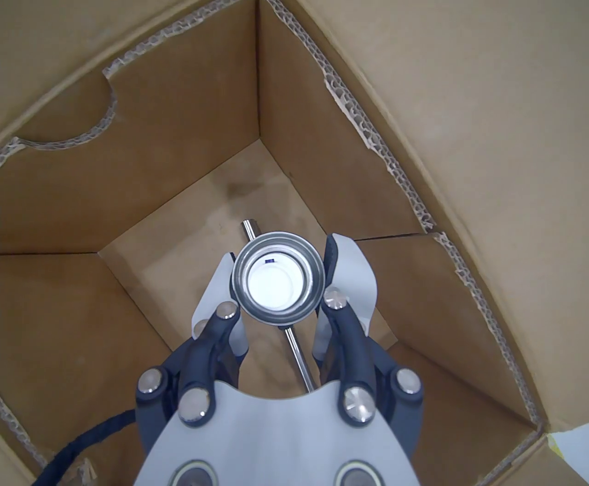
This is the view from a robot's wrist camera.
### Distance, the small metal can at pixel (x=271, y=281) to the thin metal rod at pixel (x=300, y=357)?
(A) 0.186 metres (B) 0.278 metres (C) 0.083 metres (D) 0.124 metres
(A) 0.186 metres

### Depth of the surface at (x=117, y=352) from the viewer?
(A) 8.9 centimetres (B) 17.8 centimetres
(B) 17.8 centimetres

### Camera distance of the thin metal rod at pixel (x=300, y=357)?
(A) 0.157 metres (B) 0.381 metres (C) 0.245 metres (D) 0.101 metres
(C) 0.245 metres

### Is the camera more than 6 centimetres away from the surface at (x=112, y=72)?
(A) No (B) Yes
(B) Yes

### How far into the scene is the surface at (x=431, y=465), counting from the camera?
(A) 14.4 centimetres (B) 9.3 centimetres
(A) 14.4 centimetres

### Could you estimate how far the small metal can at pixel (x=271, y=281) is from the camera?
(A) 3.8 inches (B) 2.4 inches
(A) 3.8 inches

